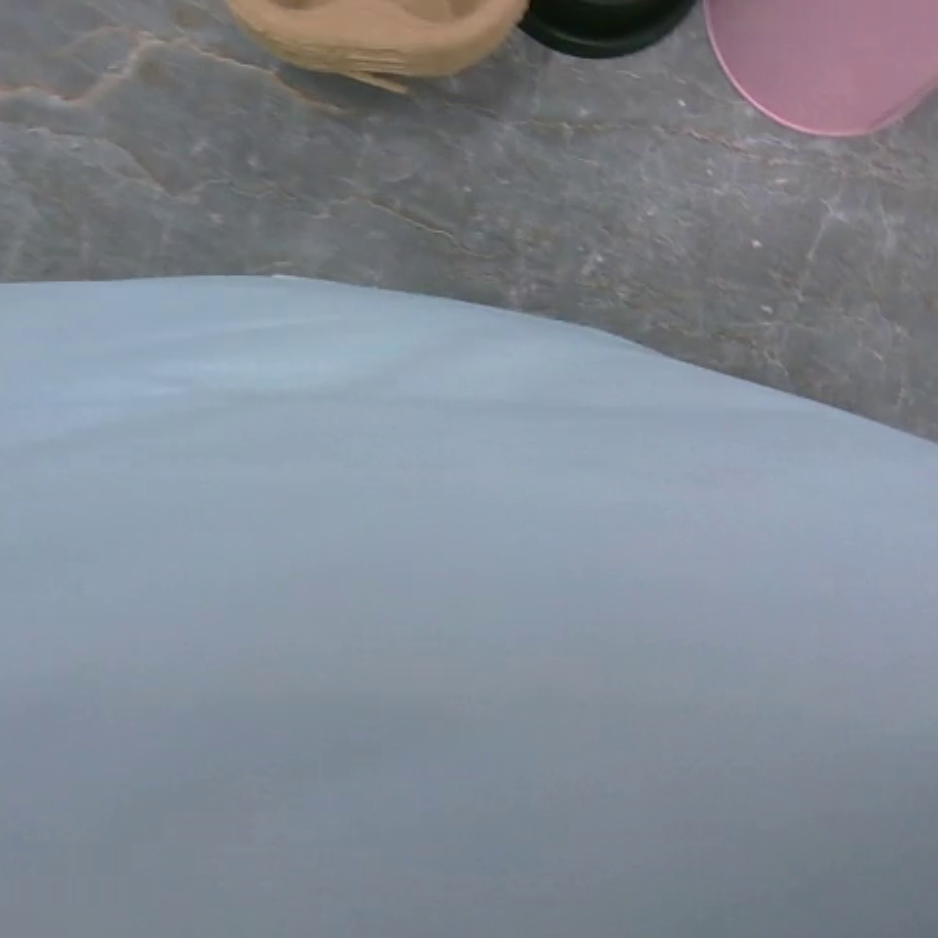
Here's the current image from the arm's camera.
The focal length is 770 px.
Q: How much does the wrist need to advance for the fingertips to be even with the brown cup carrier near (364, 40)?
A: 179 mm
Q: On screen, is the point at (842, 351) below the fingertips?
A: no
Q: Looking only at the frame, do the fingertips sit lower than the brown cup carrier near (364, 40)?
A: yes
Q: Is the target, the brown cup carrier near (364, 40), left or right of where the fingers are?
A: left
